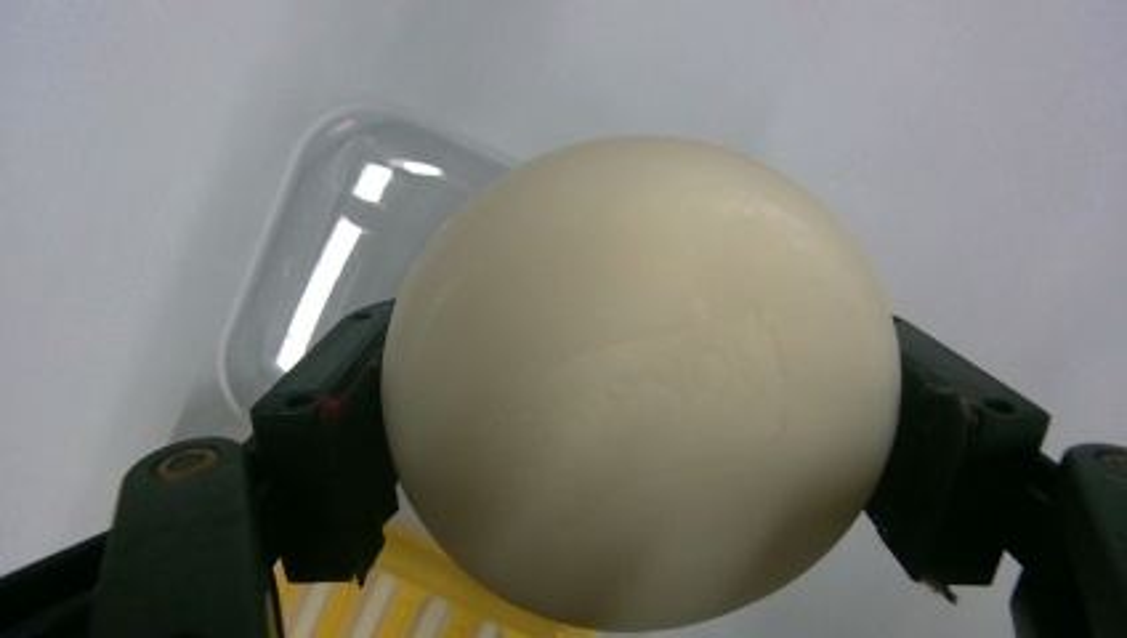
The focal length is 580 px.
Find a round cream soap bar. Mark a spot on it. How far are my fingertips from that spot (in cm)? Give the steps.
Where the fingertips would meet: pixel (612, 357), depth ≈ 11.4 cm
Round cream soap bar: pixel (644, 365), depth ≈ 6.8 cm
Ahead = object depth - fingertip depth = 6.8 - 11.4 = -4.6 cm
Right of the fingertips ≈ 0.0 cm
Down from the fingertips ≈ -0.2 cm
Straight-line distance = sqrt(ahead^2 + right^2 + down^2) = sqrt((-4.6)^2 + 0.0^2 + (-0.2)^2) = 4.6 cm
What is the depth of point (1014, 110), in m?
0.16
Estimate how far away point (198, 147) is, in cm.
16.8
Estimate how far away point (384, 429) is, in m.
0.08
